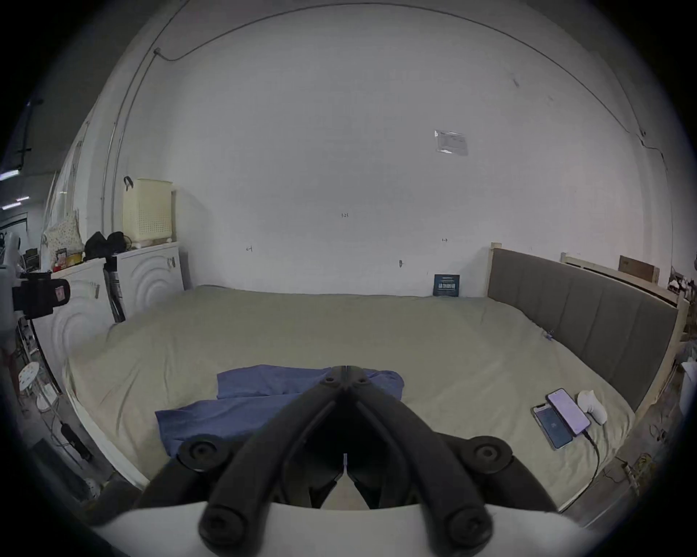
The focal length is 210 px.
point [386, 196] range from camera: 1120 mm
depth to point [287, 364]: 536 mm
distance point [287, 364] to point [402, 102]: 1512 mm
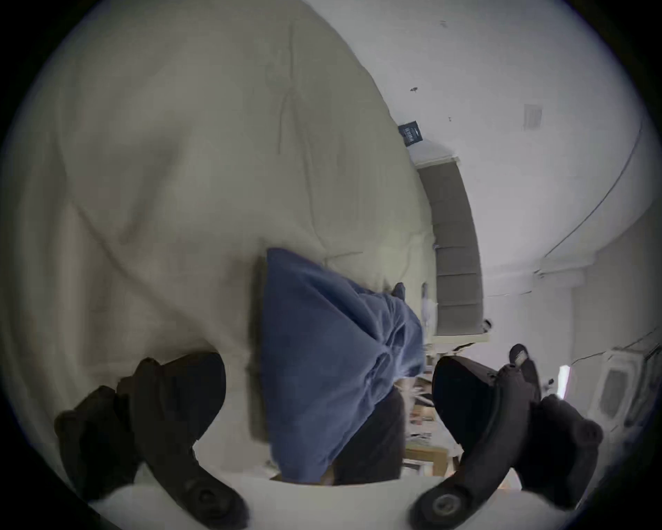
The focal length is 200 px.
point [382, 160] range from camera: 388 mm
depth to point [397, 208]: 440 mm
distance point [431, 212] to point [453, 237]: 203 mm
